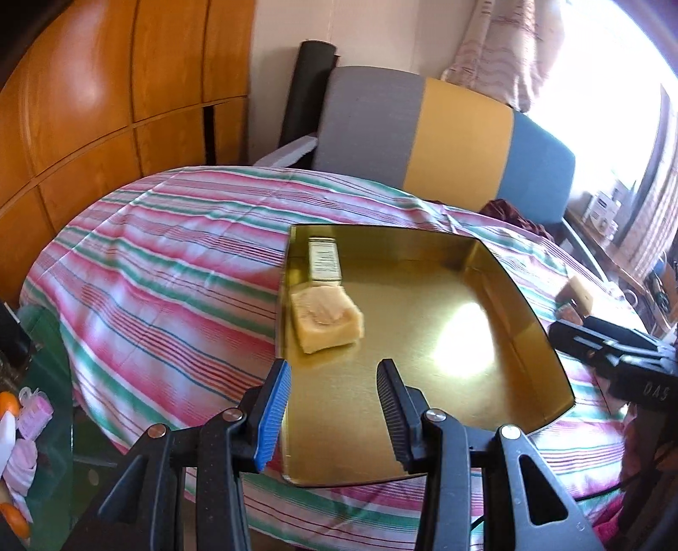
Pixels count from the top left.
Is it the spot at pixel (367,242) or the spot at pixel (433,327) that's farther from the camera?
Answer: the spot at pixel (367,242)
Is it the spot at pixel (291,195) or the spot at pixel (254,274) that's farther from the camera?
Answer: the spot at pixel (291,195)
Is it the spot at pixel (230,84) or the spot at pixel (501,315) that's farther from the camera?
Answer: the spot at pixel (230,84)
Does the spot at pixel (434,351) sit beyond the 20 in mark from the camera? Yes or no?
Answer: no
What distance separates the spot at pixel (433,327) from the spot at pixel (254,274)?
Answer: 8.9 in
Determine the distance from the spot at pixel (230,84) to the spot at pixel (367,242).
Answer: 47.4 in
